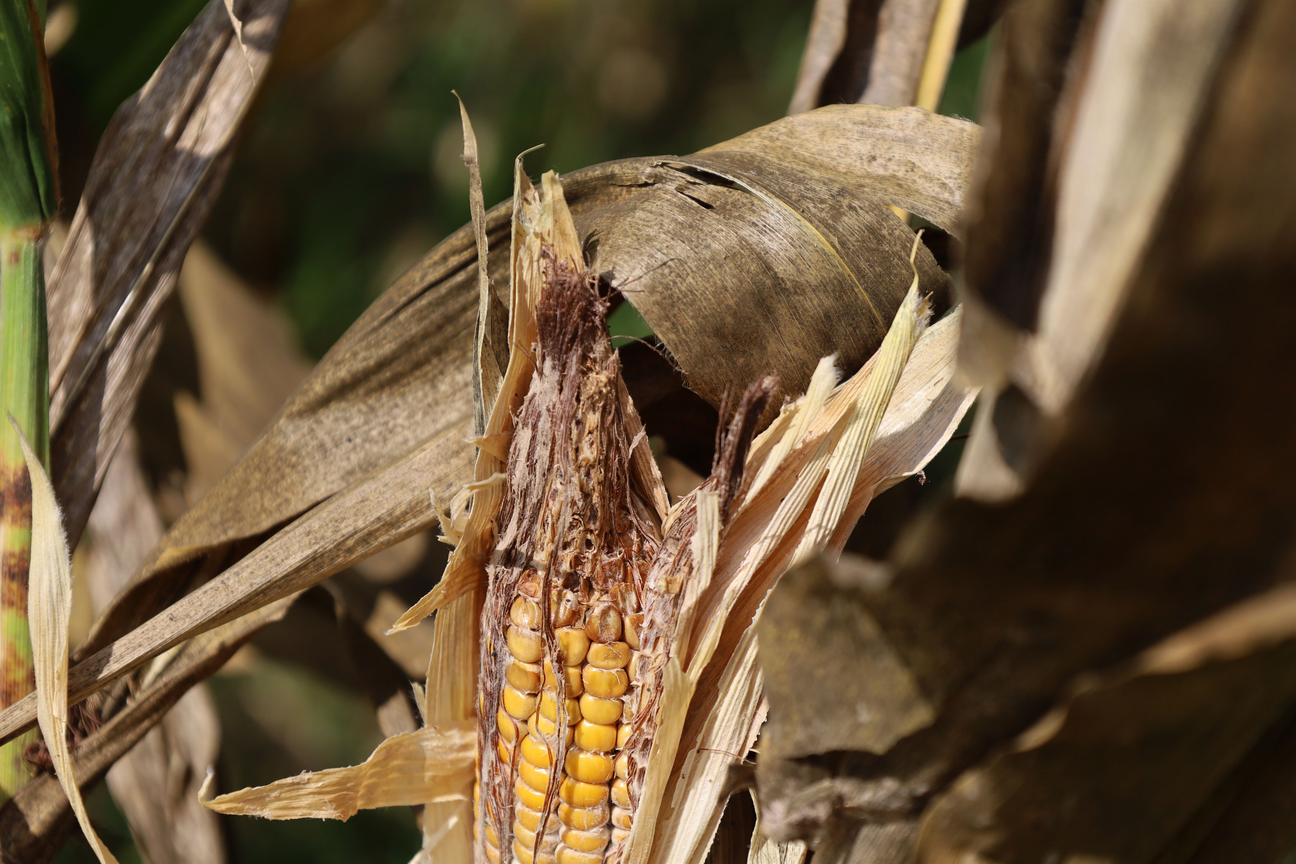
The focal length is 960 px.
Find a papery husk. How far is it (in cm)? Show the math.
Position in the image: (368, 781)
Opposite edges: (205, 805), (472, 753)
Size in pixels = sqrt((472 - 205)^2 + (805 - 753)^2) = 272 px
Actual size: about 6.6 cm
Depth = focal length * actual size / size in pixels = 960 * 6.6 / 272 = 23.3 cm
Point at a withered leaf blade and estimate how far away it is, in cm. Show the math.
Position in the image: (436, 359)
Opposite edges: (0, 724), (972, 126)
Size in pixels = sqrt((972 - 0)^2 + (724 - 126)^2) = 1141 px
Actual size: about 31.9 cm
Depth = focal length * actual size / size in pixels = 960 * 31.9 / 1141 = 26.8 cm
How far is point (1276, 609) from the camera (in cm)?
12.9
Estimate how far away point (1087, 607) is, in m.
0.134
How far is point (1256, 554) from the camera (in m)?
0.130
